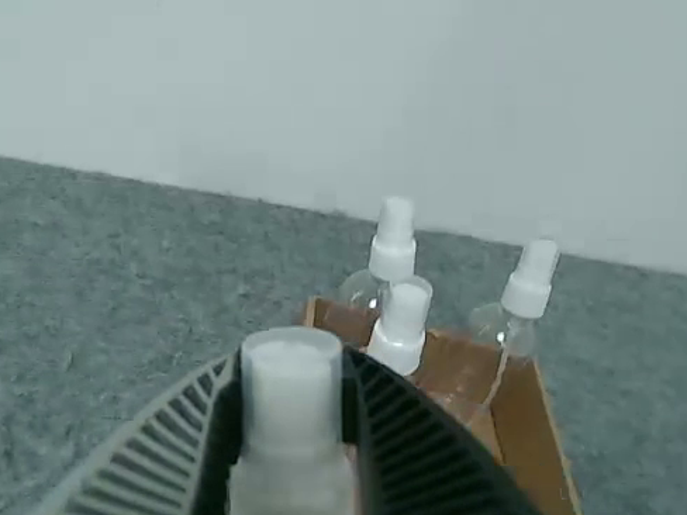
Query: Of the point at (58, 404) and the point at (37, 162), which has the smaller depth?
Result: The point at (58, 404).
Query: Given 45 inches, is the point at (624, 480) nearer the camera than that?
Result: Yep.
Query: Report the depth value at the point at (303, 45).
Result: Approximately 21.5 inches.
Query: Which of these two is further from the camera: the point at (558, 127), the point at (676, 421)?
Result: The point at (558, 127).
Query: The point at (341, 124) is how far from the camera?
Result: Approximately 23.7 inches.
